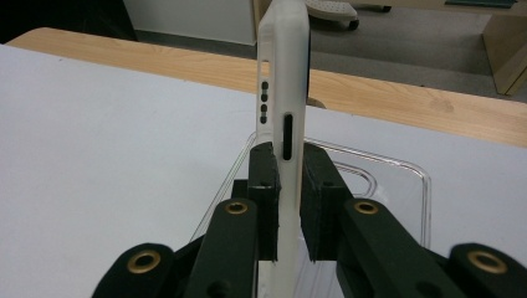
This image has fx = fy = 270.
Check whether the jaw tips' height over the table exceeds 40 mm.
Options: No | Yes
Yes
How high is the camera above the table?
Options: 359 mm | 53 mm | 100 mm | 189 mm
189 mm
